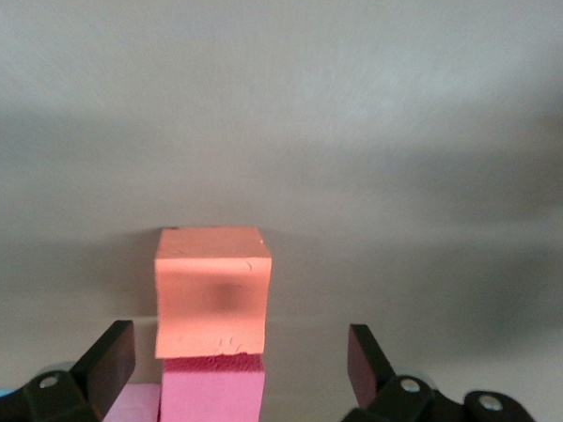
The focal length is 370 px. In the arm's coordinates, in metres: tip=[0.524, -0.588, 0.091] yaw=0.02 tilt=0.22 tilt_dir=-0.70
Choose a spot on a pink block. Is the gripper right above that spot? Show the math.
Pink block: at (212, 394)
Going straight down, the gripper lands at: (235, 303)
Gap right in the picture ≈ -0.015 m
Gap up in the picture ≈ -0.059 m
Picture right, in the arm's axes = (cos(yaw), sin(yaw)) = (cos(0.02), sin(0.02)) = (1.000, 0.020)
Picture up, in the arm's axes = (-sin(yaw), cos(yaw)) = (-0.020, 1.000)
Move = gap right × picture right + gap up × picture up = -0.015 × (1.000, 0.020) + (-0.059) × (-0.020, 1.000) = (-0.014, -0.059) m
New position = tip + move = (0.524, -0.588) + (-0.014, -0.059) = (0.510, -0.647) m
Distance to move = √((-0.014)² + (-0.059)²) = 0.061 m
Lined up (within 0.02 m)? 0.061 ≥ 0.02, so no
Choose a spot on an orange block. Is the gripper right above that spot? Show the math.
Orange block: at (212, 289)
Going straight down, the gripper lands at: (235, 303)
Gap right in the picture ≈ -0.011 m
Gap up in the picture ≈ 0.009 m
Picture right, in the arm's axes = (cos(yaw), sin(yaw)) = (cos(0.02), sin(0.02)) = (1.000, 0.020)
Picture up, in the arm's axes = (-sin(yaw), cos(yaw)) = (-0.020, 1.000)
Move = gap right × picture right + gap up × picture up = -0.011 × (1.000, 0.020) + 0.009 × (-0.020, 1.000) = (-0.011, 0.009) m
New position = tip + move = (0.524, -0.588) + (-0.011, 0.009) = (0.513, -0.579) m
Distance to move = √((-0.011)² + 0.009²) = 0.014 m
Lined up (within 0.02 m)? 0.014 < 0.02, so yes
